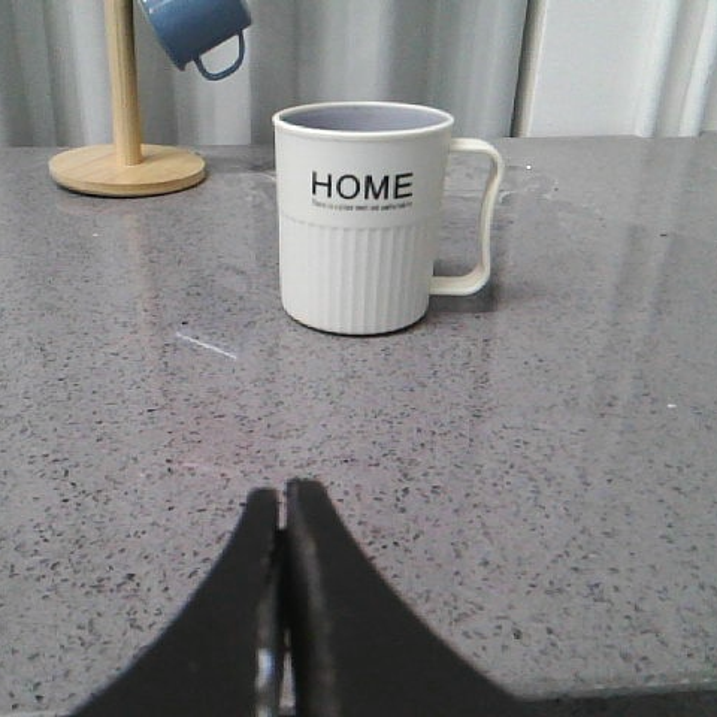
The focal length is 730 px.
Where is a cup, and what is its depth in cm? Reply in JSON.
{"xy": [362, 165], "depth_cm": 29.8}
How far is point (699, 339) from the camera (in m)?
0.34
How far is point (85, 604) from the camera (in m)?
0.20
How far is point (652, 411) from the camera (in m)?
0.28
